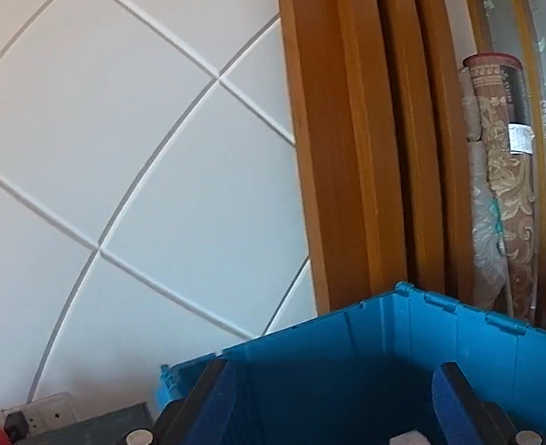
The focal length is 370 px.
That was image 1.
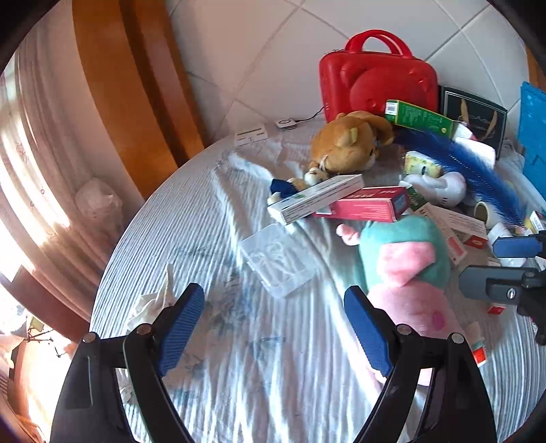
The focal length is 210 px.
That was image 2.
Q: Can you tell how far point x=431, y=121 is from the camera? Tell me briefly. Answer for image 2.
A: 29.2 centimeters or so.
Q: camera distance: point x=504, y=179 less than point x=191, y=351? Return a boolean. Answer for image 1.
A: false
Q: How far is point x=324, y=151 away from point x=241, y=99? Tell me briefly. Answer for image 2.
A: ~50.4 centimeters
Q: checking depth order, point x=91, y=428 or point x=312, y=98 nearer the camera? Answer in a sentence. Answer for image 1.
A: Point x=91, y=428 is closest.
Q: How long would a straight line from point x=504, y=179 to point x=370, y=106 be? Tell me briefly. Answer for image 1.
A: ~56.0 centimeters
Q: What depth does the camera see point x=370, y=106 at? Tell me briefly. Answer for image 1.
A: Maybe 73.0 centimeters.
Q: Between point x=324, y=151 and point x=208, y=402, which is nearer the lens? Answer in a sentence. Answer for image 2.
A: Point x=208, y=402 is the nearer one.
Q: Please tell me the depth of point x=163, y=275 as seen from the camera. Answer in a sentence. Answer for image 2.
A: Point x=163, y=275 sits about 29.1 centimeters away.
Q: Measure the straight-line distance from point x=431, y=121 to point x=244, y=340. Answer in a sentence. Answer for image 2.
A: It's about 50.4 centimeters.
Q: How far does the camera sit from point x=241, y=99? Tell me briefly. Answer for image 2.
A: Estimated at 63.8 centimeters.
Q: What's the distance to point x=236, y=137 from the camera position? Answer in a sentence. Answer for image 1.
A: That's 76.6 centimeters.
